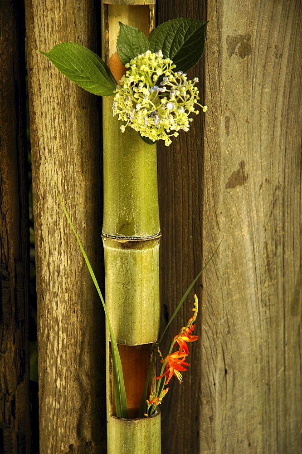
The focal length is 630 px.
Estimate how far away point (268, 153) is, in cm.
106.0
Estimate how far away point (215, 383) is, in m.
1.051
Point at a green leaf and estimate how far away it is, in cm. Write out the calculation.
Position in the image: (114, 345)
Edge pixels: (56, 187), (126, 416)
Size in pixels = sqrt((126 - 56)^2 + (416 - 187)^2) = 239 px
Physical size: about 35.4 cm
Depth = focal length * physical size / size in pixels = 630 * 35.4 / 239 = 93.3 cm
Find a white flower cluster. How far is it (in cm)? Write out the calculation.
Position in the image: (155, 98)
Edge pixels: (132, 59), (177, 135)
Size in pixels = sqrt((177 - 132)^2 + (135 - 59)^2) = 88 px
Physical size: about 11.9 cm
Depth = focal length * physical size / size in pixels = 630 * 11.9 / 88 = 85.2 cm
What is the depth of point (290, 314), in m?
1.140
